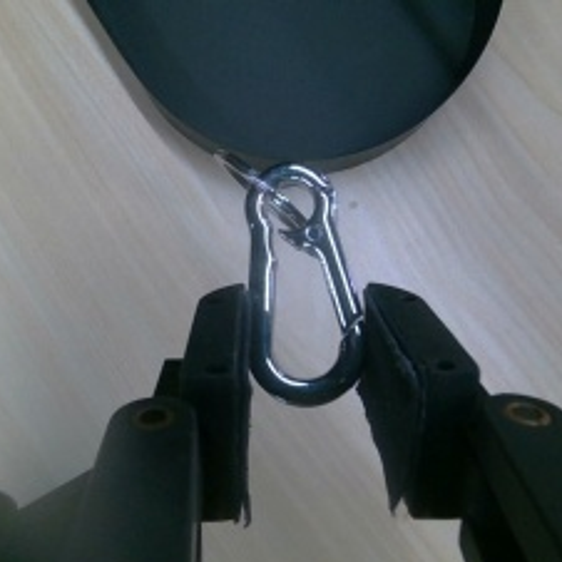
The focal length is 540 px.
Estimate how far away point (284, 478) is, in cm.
23.2
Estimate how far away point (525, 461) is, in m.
0.062
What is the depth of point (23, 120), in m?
0.231
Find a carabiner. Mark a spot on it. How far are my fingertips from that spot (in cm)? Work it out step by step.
Where the fingertips would meet: pixel (300, 329), depth ~ 11.2 cm
Carabiner: pixel (312, 237), depth ~ 10.8 cm
Ahead = object depth - fingertip depth = 10.8 - 11.2 = -0.4 cm
Right of the fingertips ~ 0.2 cm
Down from the fingertips ~ -1.9 cm
Straight-line distance = sqrt(ahead**2 + right**2 + down**2) = sqrt((-0.4)**2 + 0.2**2 + (-1.9)**2) = 2.0 cm
